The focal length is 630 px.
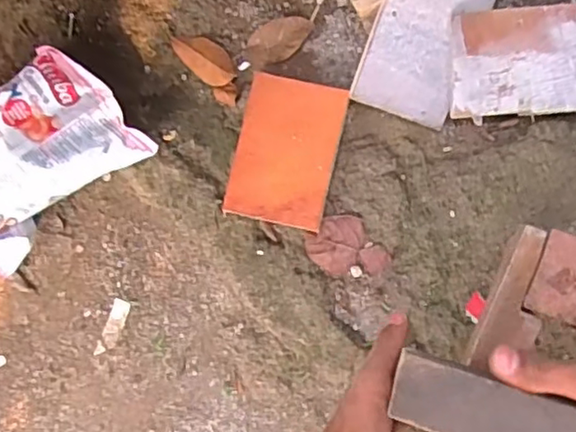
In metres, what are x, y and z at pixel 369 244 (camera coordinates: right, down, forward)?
(0.093, 0.032, 0.714)

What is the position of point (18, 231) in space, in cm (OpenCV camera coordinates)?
(-30.6, 1.7, 73.0)

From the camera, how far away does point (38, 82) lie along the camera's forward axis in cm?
70.6

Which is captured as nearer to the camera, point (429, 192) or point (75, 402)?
point (429, 192)

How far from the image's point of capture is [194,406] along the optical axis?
0.77 meters

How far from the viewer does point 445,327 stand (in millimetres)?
686

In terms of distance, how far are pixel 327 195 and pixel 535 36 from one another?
0.28 meters

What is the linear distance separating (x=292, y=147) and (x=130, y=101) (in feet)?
0.72

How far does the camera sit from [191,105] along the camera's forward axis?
2.514ft

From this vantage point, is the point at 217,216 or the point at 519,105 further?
the point at 217,216

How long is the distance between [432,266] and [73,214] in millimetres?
444

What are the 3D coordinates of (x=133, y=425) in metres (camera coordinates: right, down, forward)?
(-0.190, 0.257, 0.781)

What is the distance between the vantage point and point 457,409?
39.0 cm

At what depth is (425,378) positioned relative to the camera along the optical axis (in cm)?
39.5

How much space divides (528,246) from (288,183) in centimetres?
33.5

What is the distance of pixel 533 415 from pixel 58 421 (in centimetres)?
62.1

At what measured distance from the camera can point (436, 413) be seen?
393 millimetres

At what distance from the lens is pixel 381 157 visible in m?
0.72

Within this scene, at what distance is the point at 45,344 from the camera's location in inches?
31.87

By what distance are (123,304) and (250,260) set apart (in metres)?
0.18
